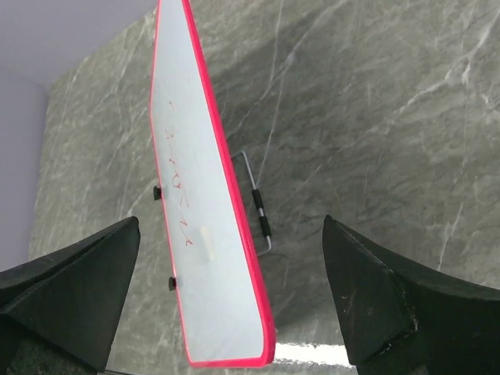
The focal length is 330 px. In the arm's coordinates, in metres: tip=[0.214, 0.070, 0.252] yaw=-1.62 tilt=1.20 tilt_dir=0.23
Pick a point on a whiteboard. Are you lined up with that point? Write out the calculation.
Whiteboard: pixel (222, 296)
Going straight down, the gripper lands at: (375, 247)
Gap right in the picture ≈ -0.076 m
Gap up in the picture ≈ -0.042 m
Picture right, in the arm's axes = (cos(yaw), sin(yaw)) = (cos(-1.62), sin(-1.62)) = (-0.049, -0.999)
Picture up, in the arm's axes = (-sin(yaw), cos(yaw)) = (0.999, -0.049)
Move = gap right × picture right + gap up × picture up = -0.076 × (-0.049, -0.999) + (-0.042) × (0.999, -0.049) = (-0.038, 0.078) m
Target = tip + move = (0.214, 0.070) + (-0.038, 0.078) = (0.176, 0.148) m
Distance to move = √((-0.038)² + 0.078²) = 0.087 m
Lined up (within 0.02 m)? 0.087 ≥ 0.02, so no
